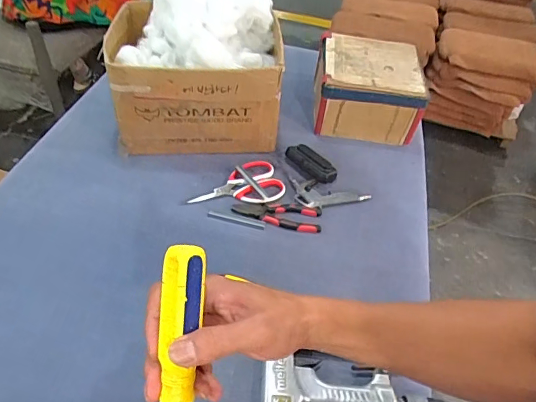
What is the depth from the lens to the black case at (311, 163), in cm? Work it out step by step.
Edge pixels: (287, 147), (334, 180)
Physical size parallel to the image plane ~ 11.2 cm
Apparent size = sqrt((334 - 287)**2 + (180 - 147)**2) = 57 px
Focal length ~ 440 px
Distance from the camera = focal length * physical size / apparent size = 440 * 11.2 / 57 = 86.5 cm
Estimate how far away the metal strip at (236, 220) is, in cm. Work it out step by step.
Edge pixels: (208, 212), (265, 226)
Physical size parallel to the image plane ~ 10.2 cm
Apparent size = sqrt((265 - 208)**2 + (226 - 212)**2) = 59 px
Distance from the camera = focal length * physical size / apparent size = 440 * 10.2 / 59 = 76.1 cm
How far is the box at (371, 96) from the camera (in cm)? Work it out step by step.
Edge pixels: (314, 89), (428, 89)
Physical size parallel to the image plane ~ 24.7 cm
Apparent size = 428 - 314 = 114 px
Distance from the camera = focal length * physical size / apparent size = 440 * 24.7 / 114 = 95.3 cm
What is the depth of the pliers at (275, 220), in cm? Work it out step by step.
Edge pixels: (234, 204), (320, 231)
Physical size parallel to the image plane ~ 15.9 cm
Apparent size = sqrt((320 - 234)**2 + (231 - 204)**2) = 90 px
Distance from the camera = focal length * physical size / apparent size = 440 * 15.9 / 90 = 77.7 cm
